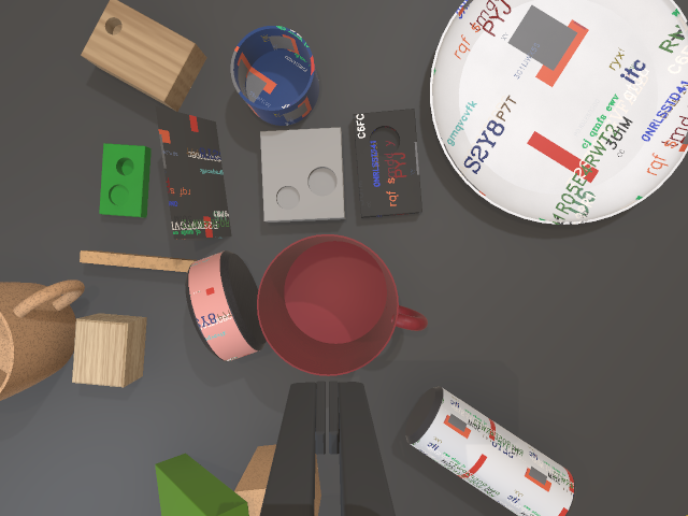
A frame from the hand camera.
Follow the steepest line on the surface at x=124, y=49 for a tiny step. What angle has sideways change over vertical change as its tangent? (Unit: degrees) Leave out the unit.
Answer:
90
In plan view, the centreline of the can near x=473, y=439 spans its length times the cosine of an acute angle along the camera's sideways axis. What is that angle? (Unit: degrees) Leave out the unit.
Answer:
33
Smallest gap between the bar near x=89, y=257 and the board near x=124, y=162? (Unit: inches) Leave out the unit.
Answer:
1.3
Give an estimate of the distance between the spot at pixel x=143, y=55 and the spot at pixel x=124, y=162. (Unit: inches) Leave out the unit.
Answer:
3.7
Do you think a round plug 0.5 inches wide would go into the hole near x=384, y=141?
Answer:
yes
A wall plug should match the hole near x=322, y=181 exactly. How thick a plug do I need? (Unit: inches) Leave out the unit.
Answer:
1.0
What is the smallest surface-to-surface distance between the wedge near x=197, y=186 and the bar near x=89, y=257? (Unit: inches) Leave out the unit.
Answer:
0.7
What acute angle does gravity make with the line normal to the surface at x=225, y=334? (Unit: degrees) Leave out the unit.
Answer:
26
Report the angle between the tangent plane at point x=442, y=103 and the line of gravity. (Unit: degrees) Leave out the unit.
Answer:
61
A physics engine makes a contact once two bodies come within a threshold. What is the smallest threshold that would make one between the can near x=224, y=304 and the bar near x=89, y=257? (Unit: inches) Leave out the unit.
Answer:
0.3
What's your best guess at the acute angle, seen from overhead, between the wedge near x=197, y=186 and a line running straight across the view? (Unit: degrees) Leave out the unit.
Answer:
82
